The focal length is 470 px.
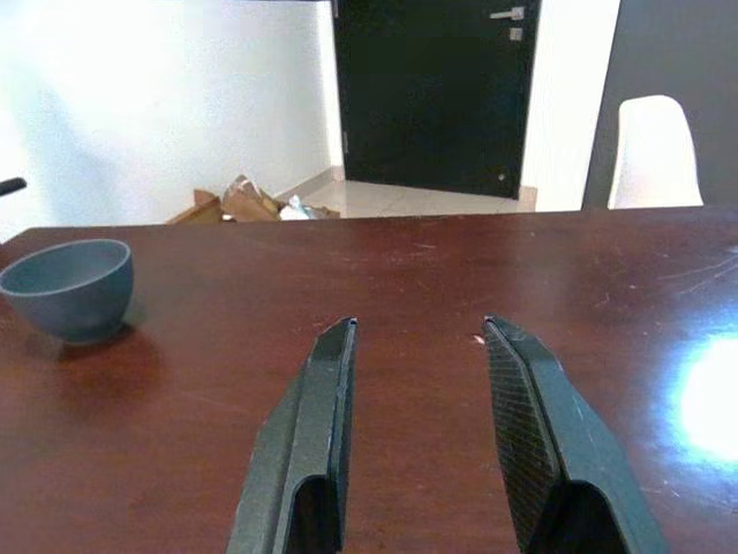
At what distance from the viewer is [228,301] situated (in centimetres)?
40.2

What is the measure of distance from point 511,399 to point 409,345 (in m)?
0.248

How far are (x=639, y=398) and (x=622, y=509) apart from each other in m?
0.258

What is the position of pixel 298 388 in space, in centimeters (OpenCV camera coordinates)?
(-1.3, 2.0, 8.1)

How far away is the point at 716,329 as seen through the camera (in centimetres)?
33.5

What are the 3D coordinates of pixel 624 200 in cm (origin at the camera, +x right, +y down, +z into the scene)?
(56.8, -15.9, 103.4)

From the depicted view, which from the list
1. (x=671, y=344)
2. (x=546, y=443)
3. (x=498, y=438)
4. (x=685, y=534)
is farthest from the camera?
(x=671, y=344)

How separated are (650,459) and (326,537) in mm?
238

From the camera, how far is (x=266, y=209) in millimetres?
1854

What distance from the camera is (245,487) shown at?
0.068 m

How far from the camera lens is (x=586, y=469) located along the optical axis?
0.218 ft

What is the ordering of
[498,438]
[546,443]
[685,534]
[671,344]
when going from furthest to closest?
[671,344] → [685,534] → [498,438] → [546,443]

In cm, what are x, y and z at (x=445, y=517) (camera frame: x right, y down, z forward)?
(3.5, 11.5, 21.6)

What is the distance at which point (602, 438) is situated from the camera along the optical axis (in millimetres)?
72

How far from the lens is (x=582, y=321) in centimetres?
35.2

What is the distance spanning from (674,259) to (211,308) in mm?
421

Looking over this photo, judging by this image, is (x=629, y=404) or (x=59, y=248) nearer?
(x=629, y=404)

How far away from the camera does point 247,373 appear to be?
319 mm

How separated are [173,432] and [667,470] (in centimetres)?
27.3

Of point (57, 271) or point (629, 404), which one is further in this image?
point (57, 271)

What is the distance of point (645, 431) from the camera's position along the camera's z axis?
0.259 m

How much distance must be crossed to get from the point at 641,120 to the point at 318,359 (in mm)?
1158

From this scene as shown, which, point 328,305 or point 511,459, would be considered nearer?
point 511,459
